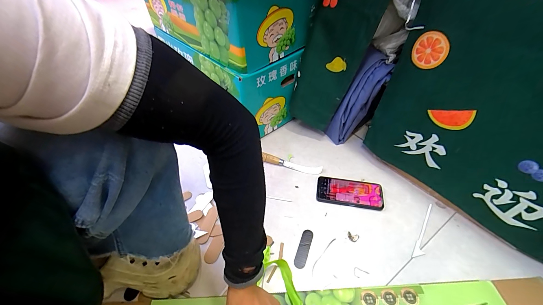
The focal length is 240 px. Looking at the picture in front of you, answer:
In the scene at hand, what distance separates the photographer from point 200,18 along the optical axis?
1.987 ft

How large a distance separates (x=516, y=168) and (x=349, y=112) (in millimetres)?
367

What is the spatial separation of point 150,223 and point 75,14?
0.945ft

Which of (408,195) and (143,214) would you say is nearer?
(143,214)

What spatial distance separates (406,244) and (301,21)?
625 millimetres

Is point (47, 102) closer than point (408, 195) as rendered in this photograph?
Yes

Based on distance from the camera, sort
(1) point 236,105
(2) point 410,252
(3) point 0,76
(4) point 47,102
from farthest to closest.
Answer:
(2) point 410,252
(1) point 236,105
(4) point 47,102
(3) point 0,76

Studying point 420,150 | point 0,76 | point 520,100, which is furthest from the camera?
point 420,150

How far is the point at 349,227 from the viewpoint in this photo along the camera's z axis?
56.6 cm

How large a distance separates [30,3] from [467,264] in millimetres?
731

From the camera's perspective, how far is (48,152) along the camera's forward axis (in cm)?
20.3

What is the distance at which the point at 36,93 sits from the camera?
0.476 ft

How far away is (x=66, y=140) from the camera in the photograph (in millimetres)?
204

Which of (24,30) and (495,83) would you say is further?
(495,83)

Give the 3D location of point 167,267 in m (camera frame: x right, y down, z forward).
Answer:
(-0.186, 0.206, 0.433)

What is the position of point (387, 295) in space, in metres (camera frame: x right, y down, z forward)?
(0.223, 0.277, 0.466)

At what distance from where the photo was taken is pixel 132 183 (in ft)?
0.824

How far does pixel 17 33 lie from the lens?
12.9 centimetres

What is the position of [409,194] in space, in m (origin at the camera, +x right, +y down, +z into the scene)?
(0.357, 0.110, 0.625)

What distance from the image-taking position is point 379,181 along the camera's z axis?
653mm

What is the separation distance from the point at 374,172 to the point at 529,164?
304 millimetres

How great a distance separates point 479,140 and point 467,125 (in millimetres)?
36

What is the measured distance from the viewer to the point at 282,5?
23.35 inches
